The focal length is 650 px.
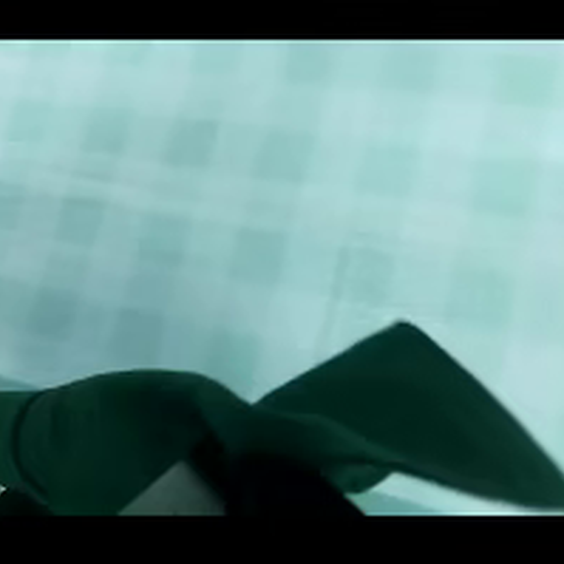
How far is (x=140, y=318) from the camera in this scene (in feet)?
1.648

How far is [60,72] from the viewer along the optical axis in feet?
1.886

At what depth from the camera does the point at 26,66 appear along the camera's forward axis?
585 mm

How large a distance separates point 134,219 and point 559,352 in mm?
326

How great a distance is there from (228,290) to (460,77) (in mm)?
230

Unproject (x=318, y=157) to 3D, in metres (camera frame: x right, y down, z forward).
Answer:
(0.028, -0.094, 0.501)

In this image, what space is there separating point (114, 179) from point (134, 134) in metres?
0.042

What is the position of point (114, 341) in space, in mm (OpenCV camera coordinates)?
(-132, 47, 503)

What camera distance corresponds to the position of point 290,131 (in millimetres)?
511

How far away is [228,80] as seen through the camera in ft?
1.756

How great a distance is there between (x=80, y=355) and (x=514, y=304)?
1.060ft

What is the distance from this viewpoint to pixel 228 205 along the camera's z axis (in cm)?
50.9

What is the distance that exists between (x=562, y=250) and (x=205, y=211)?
0.256 m

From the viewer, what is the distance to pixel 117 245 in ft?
1.714

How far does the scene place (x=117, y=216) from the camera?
1.734 ft

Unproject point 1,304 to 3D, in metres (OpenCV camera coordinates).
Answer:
(-0.238, 0.019, 0.535)

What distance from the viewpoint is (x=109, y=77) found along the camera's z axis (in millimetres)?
562

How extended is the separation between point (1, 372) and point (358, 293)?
0.299 metres
